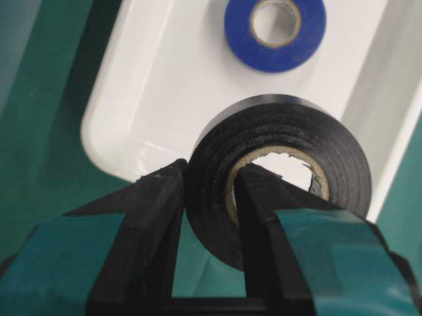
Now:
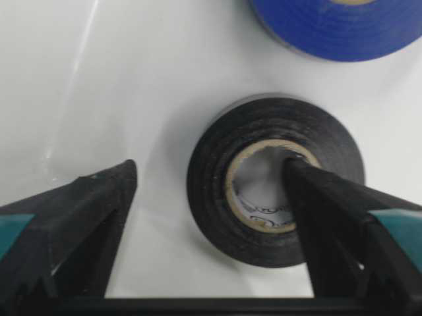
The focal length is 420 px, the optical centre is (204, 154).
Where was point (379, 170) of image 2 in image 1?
hidden
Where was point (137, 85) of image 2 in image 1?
[173, 90]
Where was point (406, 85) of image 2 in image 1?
[310, 87]
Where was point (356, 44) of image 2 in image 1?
[278, 66]
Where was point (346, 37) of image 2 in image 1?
[273, 63]
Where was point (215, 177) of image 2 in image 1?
moved
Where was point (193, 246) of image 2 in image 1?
hidden
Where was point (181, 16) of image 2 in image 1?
[195, 56]
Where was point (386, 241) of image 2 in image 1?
on the gripper
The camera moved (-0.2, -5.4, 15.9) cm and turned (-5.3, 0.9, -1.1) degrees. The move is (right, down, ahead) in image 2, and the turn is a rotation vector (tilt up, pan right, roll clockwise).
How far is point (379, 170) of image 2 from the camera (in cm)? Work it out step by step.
Match in image 1: hidden, so can't triangulate
Depth ≈ 17.5 cm
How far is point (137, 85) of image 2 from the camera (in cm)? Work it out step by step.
Match in image 1: (173, 90)
Lens distortion: small
With the camera's turn undone = (173, 90) rotated by (5.3, -0.9, 1.1) degrees = (167, 49)
Shift in y = 49 − 85 = -36 px
Pixels from centre = 49 − 154 = -105 px
Depth = (focal length × move down − pixels from centre × move ahead) / shift = (420 × (-5.4) − (-105) × 15.9) / (-36) = (-2268 − (-1669.5)) / (-36) = -598.5 / (-36) = 16.6 cm
